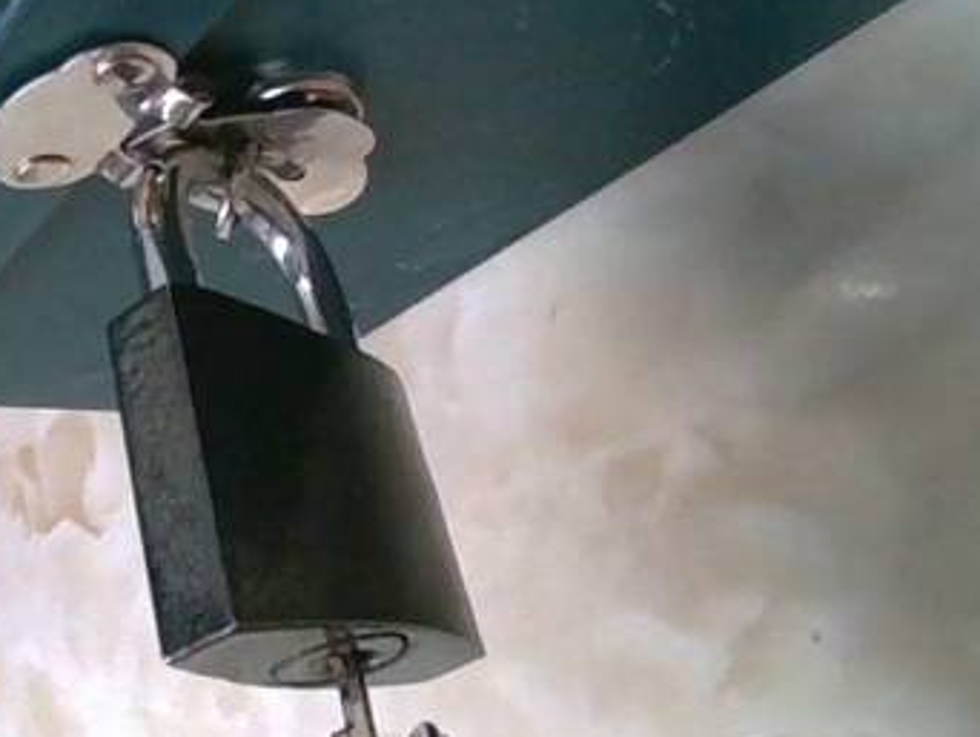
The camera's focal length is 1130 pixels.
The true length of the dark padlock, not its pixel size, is 0.045 meters.
